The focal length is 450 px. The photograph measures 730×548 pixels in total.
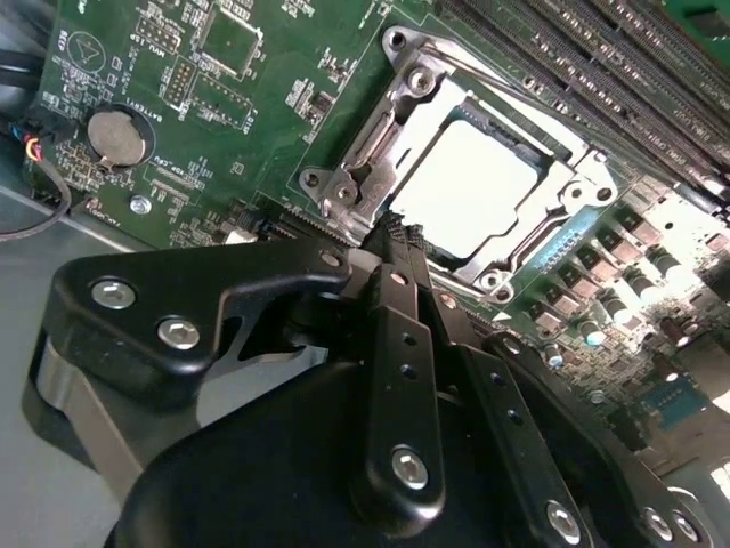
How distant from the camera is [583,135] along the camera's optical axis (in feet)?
0.516

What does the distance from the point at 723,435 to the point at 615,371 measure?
0.161 feet

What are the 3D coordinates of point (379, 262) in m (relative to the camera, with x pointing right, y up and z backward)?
(0.005, 0.003, -0.132)

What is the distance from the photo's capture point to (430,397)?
0.257ft

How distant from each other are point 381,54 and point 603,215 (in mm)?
103

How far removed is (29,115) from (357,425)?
156 mm

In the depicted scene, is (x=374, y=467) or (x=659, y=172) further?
(x=659, y=172)

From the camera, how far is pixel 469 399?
0.291 ft

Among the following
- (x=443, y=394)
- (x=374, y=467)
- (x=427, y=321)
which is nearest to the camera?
(x=374, y=467)

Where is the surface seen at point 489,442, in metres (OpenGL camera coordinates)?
(0.022, -0.029, -0.077)

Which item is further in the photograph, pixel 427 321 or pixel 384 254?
pixel 384 254

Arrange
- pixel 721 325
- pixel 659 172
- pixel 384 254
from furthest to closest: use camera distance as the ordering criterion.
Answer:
pixel 721 325 > pixel 659 172 > pixel 384 254

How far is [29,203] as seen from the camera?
0.170 m

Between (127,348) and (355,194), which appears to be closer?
(127,348)

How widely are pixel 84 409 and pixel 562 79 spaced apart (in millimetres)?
156

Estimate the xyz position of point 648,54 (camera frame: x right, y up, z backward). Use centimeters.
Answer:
(9.0, 6.8, -14.0)

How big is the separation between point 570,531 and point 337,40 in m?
0.142

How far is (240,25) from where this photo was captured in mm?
143

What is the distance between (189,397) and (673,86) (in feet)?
0.553

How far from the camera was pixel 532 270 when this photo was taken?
18.7 centimetres

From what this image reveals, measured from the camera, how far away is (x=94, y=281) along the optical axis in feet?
0.232

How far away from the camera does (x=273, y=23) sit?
0.466 ft

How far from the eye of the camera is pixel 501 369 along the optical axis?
0.321ft
